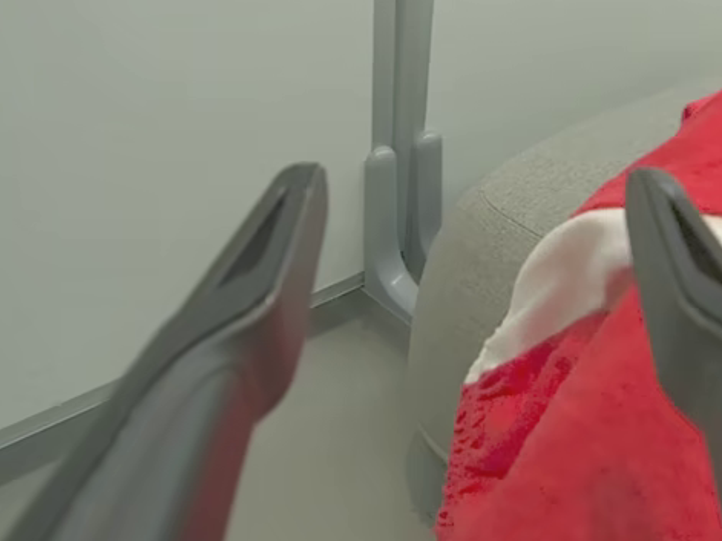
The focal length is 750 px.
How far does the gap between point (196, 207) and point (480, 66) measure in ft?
1.22

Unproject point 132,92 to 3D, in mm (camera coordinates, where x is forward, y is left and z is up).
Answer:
(624, 185, 147)

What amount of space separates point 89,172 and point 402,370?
40.8 cm

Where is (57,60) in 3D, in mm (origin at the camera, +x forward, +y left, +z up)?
(574, 227, 159)

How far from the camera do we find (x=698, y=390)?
8.4 cm

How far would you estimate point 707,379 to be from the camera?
3.21 inches

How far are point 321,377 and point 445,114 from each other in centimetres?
33.0

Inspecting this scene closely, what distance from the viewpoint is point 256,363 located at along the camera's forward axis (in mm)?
85

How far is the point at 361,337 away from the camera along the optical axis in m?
0.92

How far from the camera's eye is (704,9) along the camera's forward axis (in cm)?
110.4

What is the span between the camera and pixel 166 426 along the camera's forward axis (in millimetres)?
74

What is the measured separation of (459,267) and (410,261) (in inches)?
13.97

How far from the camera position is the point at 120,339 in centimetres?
73.5

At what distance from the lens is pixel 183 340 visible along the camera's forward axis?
0.08 m

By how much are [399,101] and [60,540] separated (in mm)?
776

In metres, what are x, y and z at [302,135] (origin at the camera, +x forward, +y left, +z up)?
(0.750, 0.056, 0.136)

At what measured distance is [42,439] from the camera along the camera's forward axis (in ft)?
2.60

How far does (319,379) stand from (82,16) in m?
0.46
